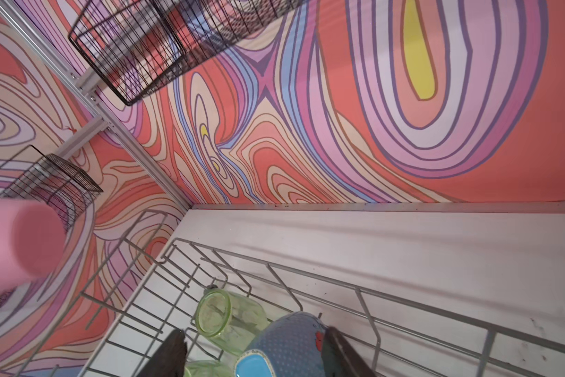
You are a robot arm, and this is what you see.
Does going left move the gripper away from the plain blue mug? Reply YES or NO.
YES

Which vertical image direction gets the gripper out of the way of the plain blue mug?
up

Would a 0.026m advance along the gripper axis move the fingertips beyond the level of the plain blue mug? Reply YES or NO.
NO

